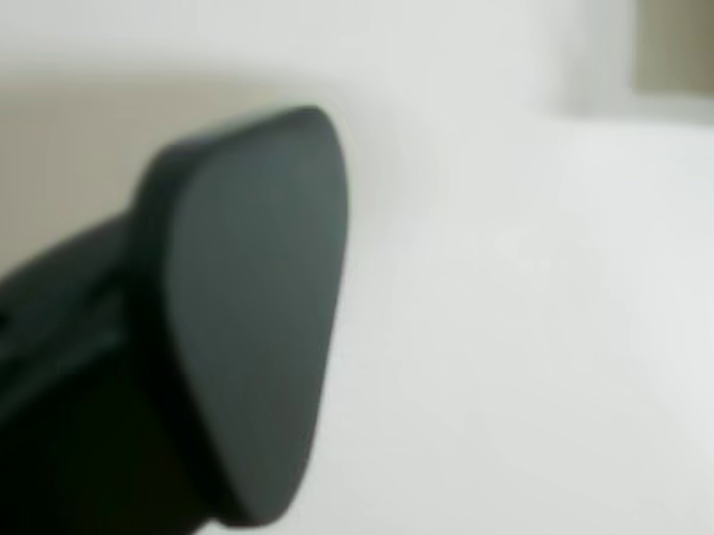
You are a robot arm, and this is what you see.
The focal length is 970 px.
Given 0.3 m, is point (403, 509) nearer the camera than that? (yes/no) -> yes
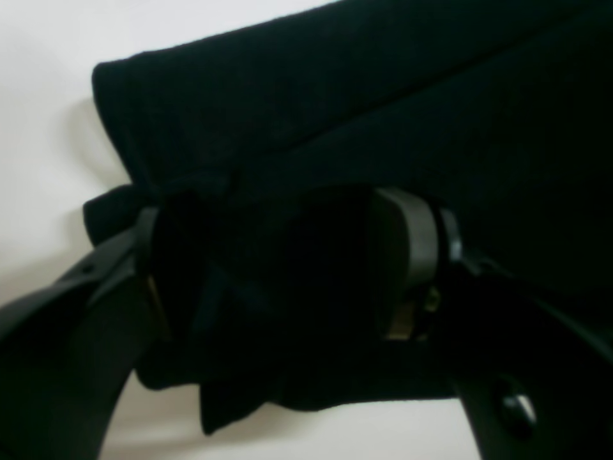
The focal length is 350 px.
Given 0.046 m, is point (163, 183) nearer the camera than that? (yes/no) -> no
